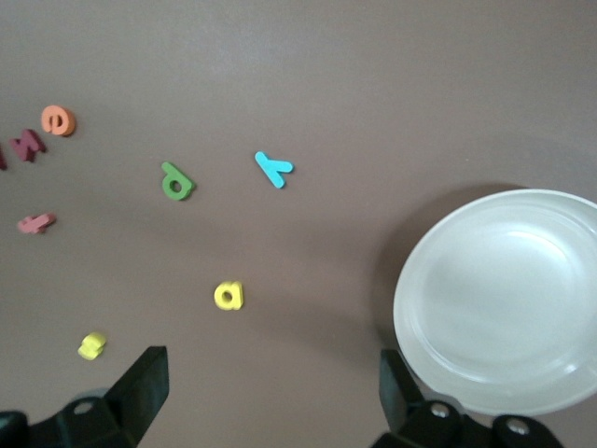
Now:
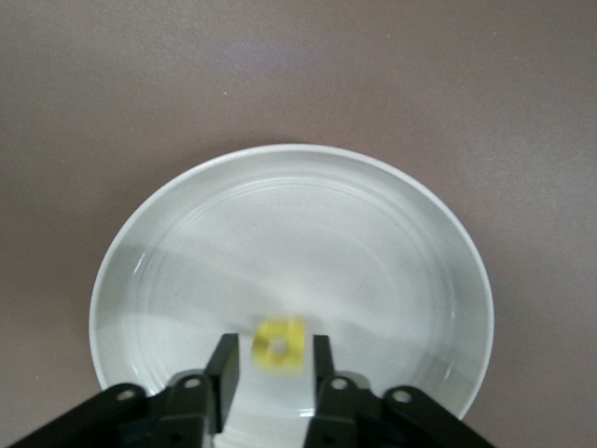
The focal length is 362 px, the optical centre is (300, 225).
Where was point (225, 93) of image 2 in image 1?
[466, 160]
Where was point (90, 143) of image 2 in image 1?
[383, 192]
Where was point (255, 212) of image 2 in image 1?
[485, 228]
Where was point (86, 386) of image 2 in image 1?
[364, 341]
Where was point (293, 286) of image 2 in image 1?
[506, 272]
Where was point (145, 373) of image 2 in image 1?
[412, 330]
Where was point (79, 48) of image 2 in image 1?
[383, 140]
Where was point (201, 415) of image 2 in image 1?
on the gripper
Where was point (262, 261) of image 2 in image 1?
[487, 258]
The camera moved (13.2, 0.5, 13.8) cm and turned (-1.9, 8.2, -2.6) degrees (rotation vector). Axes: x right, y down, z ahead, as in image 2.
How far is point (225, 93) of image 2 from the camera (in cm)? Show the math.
In image 1: (466, 160)
Lens distortion: small
With the camera's turn undone = (466, 160) rotated by (1.9, -8.2, 2.6) degrees = (410, 157)
Parallax in x = 410 − 225 = 185 px
Pixels from centre = 410 − 300 = 110 px
Depth = (focal length × move right − pixels from centre × move ahead) / parallax = (362 × 13.2 − 110 × 13.8) / 185 = (4778.4 − 1518) / 185 = 3260.4 / 185 = 17.6 cm
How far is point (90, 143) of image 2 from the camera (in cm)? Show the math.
In image 1: (383, 192)
Lens distortion: small
With the camera's turn undone = (383, 192) rotated by (1.9, -8.2, 2.6) degrees = (332, 183)
Parallax in x = 332 − 90 = 242 px
Pixels from centre = 332 − 300 = 32 px
Depth = (focal length × move right − pixels from centre × move ahead) / parallax = (362 × 13.2 − 32 × 13.8) / 242 = (4778.4 − 441.6) / 242 = 4336.8 / 242 = 17.9 cm
